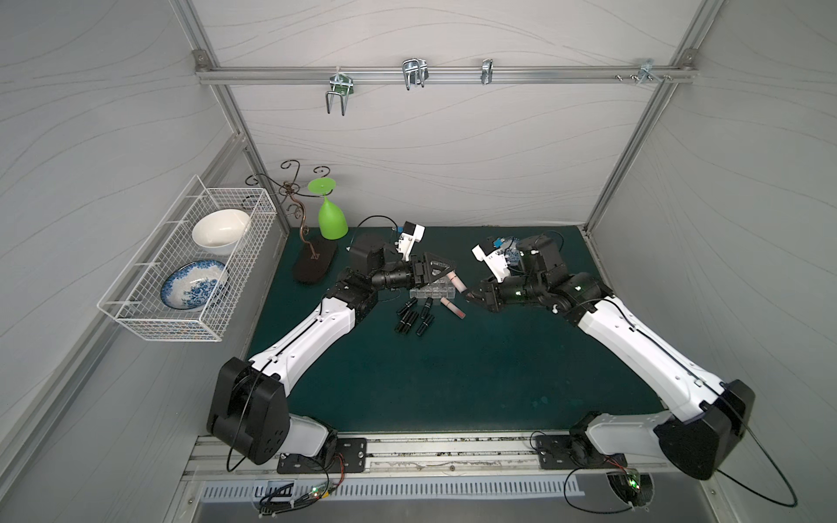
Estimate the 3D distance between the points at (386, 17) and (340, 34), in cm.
12.0
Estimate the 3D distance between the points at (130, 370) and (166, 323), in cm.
14.6
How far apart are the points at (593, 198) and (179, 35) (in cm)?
131.1
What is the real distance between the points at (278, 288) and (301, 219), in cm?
25.8
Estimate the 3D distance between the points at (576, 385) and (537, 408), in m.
0.15
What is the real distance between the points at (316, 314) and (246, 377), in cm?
13.3
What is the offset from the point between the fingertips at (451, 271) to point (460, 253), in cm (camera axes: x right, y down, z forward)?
1.5, -4.0, -4.8
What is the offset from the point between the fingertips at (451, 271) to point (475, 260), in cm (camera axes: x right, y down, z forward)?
4.6, -2.5, -4.7
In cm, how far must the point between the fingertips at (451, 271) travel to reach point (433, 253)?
7.9
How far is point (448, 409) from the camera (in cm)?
82.4
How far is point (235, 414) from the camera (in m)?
0.44
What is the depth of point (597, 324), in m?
0.49
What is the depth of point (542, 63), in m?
0.82
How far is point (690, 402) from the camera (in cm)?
41.0
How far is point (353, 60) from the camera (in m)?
0.80
